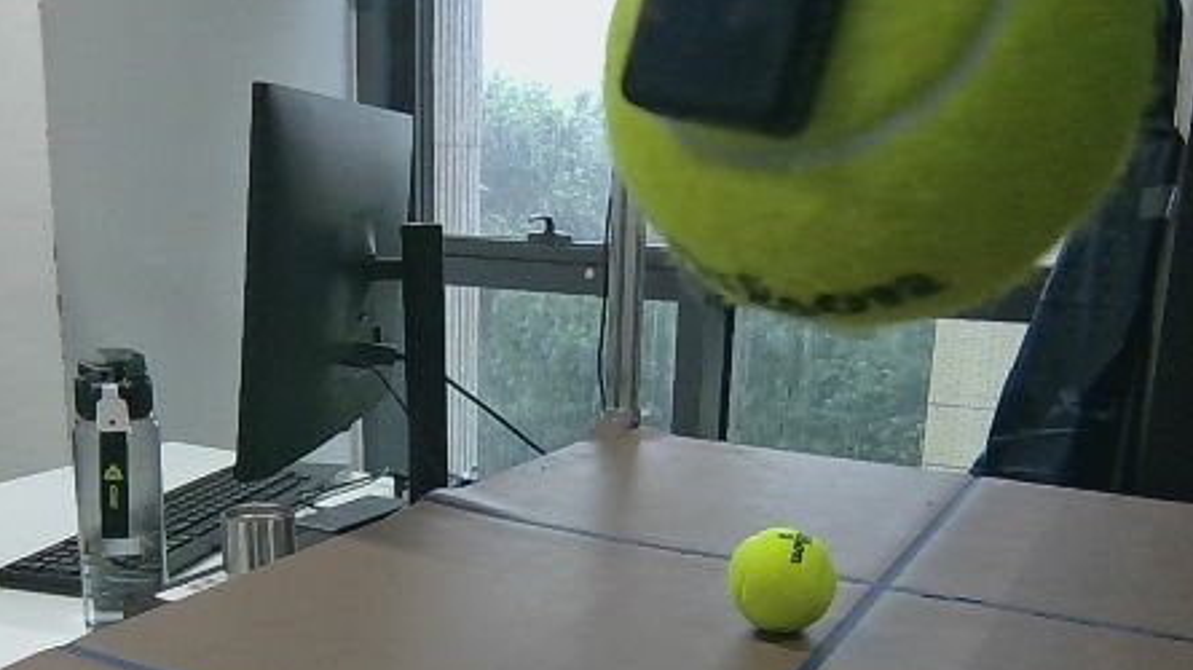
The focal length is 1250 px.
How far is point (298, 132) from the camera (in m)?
1.030
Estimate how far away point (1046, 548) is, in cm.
100.0
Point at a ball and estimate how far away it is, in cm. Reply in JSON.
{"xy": [781, 569], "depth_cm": 77.8}
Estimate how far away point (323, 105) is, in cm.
108.4
